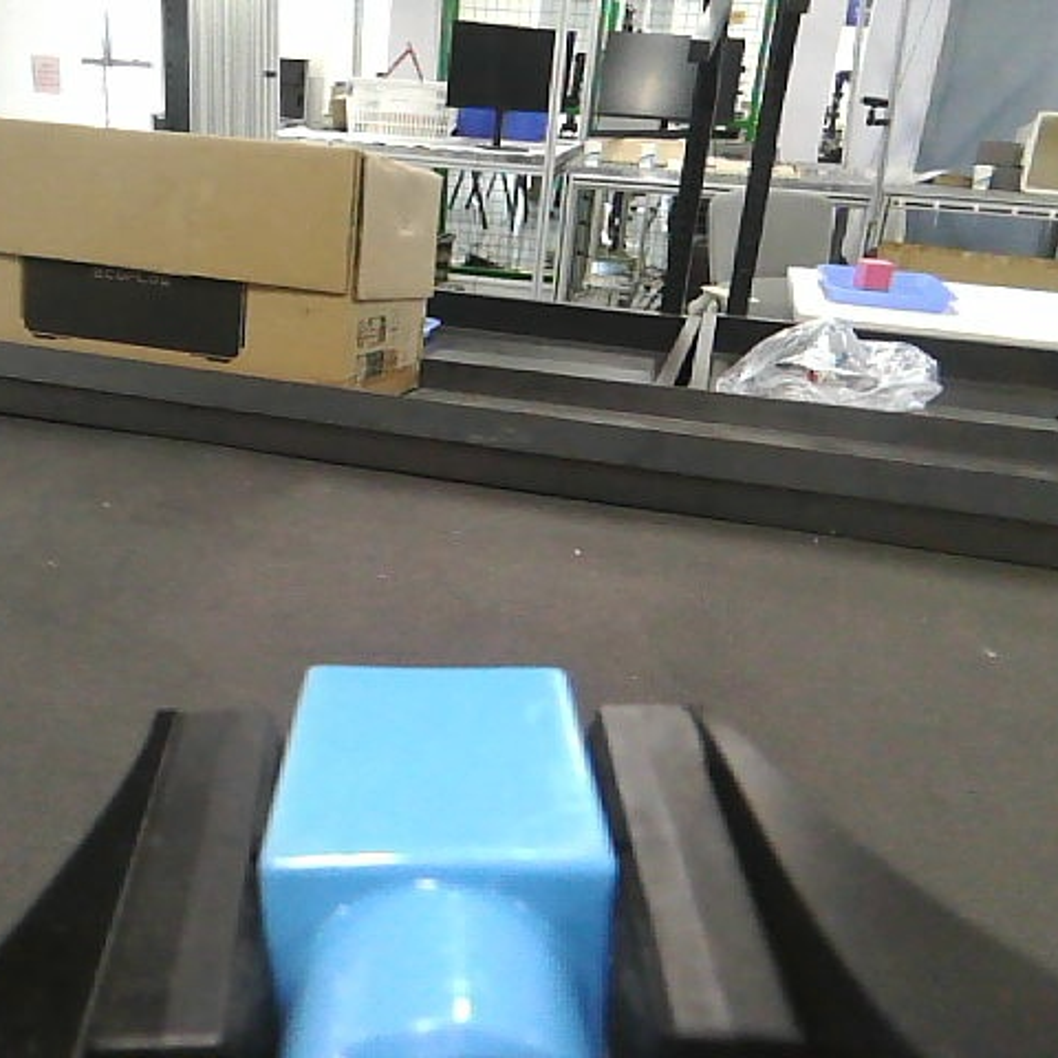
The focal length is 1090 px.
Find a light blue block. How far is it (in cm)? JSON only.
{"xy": [437, 865], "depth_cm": 8.6}
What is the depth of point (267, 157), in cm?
97.4
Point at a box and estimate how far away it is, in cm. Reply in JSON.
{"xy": [168, 247], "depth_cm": 102.1}
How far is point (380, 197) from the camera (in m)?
1.01
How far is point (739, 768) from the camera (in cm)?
9.6
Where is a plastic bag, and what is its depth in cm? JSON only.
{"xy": [814, 362], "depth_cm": 152.0}
